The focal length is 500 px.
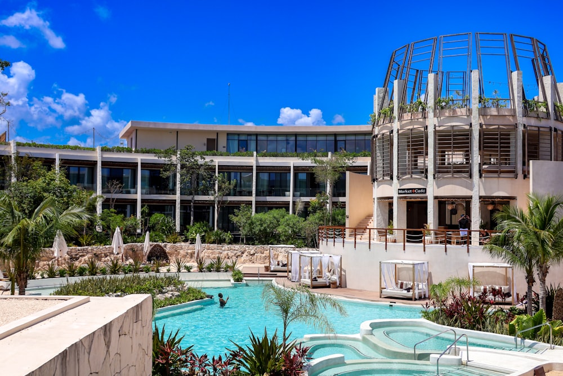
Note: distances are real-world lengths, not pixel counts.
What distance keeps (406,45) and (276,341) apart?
22.1 meters

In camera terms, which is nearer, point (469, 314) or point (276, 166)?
point (469, 314)

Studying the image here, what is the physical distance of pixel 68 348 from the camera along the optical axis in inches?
209

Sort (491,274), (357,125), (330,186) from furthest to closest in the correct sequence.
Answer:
(357,125)
(330,186)
(491,274)

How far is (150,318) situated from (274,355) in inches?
122

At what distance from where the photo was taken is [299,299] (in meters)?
12.9

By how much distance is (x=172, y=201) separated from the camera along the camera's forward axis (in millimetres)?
43562

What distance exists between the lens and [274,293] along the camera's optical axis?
12.2 m

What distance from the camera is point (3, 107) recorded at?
1844 cm

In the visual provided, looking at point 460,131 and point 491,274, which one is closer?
point 491,274

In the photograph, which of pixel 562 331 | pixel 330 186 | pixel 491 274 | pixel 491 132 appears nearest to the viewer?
pixel 562 331

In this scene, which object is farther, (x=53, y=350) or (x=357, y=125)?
(x=357, y=125)

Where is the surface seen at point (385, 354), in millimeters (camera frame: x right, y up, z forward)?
(2703, -4299, 12953)

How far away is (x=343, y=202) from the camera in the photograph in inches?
1735

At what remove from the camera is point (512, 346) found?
1316cm

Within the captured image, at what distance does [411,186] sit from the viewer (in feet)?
88.2

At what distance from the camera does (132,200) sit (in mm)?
43312

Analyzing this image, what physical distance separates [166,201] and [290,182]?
434 inches

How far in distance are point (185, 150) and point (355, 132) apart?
1675 cm

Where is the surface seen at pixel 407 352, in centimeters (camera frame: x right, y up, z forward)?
(320, -416, 1266)

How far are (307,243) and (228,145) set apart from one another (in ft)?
58.0

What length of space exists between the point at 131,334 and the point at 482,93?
929 inches

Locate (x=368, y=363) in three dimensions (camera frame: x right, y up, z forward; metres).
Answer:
(2.07, -4.17, 11.91)
